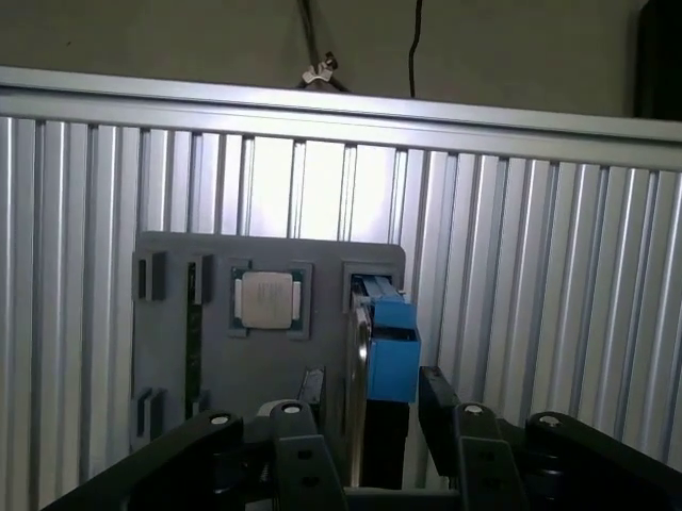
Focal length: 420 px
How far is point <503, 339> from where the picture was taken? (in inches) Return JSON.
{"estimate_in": 13.3}
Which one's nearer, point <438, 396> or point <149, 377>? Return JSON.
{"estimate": "point <438, 396>"}
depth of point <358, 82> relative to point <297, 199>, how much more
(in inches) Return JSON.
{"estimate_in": 27.8}
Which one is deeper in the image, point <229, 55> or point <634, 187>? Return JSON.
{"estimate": "point <229, 55>"}
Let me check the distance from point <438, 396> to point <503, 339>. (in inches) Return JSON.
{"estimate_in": 9.1}
